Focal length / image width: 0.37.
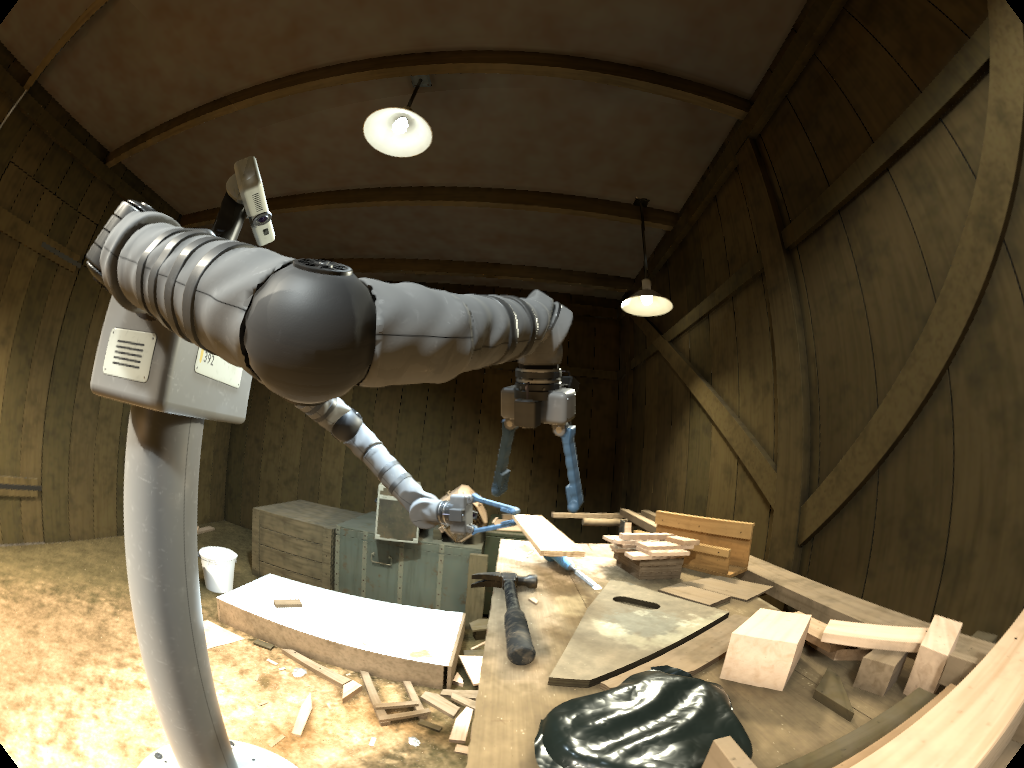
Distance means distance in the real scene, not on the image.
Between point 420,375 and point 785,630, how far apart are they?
19.30 inches

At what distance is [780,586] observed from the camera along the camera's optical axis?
0.587m

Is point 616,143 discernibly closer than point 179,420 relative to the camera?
No

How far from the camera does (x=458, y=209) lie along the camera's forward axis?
2116mm

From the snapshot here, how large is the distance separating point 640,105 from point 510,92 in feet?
1.779

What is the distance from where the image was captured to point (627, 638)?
426 millimetres

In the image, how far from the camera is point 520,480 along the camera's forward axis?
9.444 feet

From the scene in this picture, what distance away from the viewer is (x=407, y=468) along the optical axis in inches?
113.82

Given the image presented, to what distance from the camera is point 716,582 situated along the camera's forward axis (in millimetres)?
663

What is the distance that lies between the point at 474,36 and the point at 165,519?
1.641 meters

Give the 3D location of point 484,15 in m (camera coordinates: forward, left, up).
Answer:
(0.862, 0.096, 1.281)

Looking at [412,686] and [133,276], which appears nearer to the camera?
[133,276]

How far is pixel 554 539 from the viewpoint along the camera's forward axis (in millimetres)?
630

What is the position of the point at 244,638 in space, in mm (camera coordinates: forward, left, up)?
(1136, 1225, -1165)

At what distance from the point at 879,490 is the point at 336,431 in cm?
138.5

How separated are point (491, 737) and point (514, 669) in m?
0.135

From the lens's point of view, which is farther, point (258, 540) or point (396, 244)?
point (396, 244)

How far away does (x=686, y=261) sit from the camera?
5.862 feet

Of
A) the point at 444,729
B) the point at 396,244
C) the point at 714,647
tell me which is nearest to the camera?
the point at 714,647

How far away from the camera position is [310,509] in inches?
91.30

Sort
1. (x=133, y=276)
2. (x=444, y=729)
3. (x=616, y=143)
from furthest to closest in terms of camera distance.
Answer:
(x=616, y=143)
(x=444, y=729)
(x=133, y=276)

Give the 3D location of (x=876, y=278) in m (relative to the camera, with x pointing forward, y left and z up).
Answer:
(0.577, -0.875, 0.253)

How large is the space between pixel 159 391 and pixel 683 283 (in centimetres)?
209.9
